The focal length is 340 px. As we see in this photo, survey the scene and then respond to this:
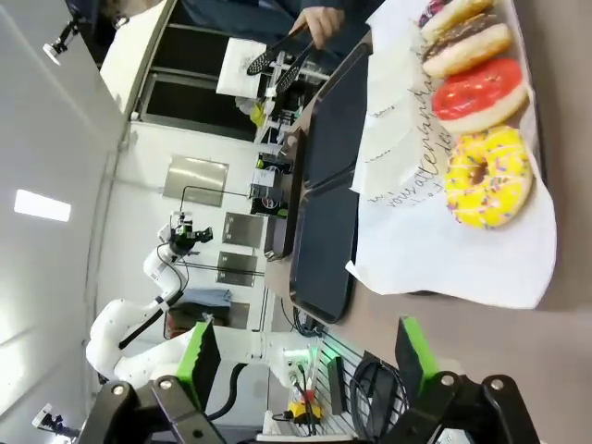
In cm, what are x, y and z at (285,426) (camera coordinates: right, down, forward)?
(-1.6, 53.6, 82.7)

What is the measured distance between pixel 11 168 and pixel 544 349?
2.212m

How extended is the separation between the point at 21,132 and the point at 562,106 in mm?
2216

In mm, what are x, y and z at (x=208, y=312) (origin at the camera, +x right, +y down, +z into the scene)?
(-624, 603, 2458)

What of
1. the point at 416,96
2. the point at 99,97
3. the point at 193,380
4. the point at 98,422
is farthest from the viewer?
the point at 99,97

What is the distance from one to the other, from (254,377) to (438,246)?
267.5cm

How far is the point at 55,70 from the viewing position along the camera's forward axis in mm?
1558

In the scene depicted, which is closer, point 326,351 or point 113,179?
point 326,351

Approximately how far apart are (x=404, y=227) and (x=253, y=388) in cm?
268.9

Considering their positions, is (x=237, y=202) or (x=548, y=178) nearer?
(x=548, y=178)

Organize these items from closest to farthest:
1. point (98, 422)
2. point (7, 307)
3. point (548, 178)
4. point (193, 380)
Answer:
point (98, 422) → point (193, 380) → point (548, 178) → point (7, 307)

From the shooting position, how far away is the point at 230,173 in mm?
2678

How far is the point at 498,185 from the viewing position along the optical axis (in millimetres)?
200

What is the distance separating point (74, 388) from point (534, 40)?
10.874 ft

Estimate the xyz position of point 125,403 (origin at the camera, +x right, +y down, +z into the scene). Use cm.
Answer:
(-4.7, 4.9, 8.0)

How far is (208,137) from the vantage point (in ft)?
8.795

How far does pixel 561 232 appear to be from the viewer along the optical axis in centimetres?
18.5

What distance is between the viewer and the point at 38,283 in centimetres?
181.4

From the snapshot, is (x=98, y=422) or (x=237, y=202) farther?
(x=237, y=202)

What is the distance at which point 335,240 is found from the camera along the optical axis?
55.8cm

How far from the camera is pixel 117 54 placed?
2.415 metres

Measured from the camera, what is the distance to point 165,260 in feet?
3.644

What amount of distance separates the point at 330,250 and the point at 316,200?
0.122m
